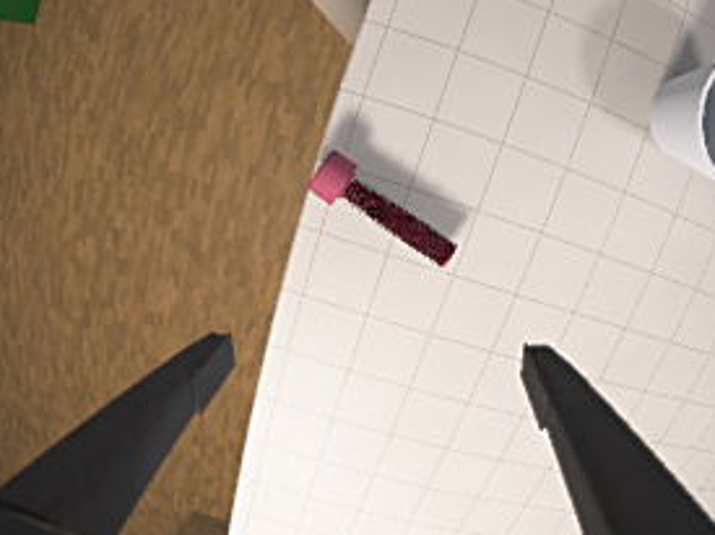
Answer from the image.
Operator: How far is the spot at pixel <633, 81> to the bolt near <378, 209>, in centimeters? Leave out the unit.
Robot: 19.8
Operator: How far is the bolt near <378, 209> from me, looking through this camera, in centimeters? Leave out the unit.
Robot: 30.8
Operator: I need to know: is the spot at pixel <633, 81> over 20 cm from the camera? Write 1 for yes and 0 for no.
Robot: 1
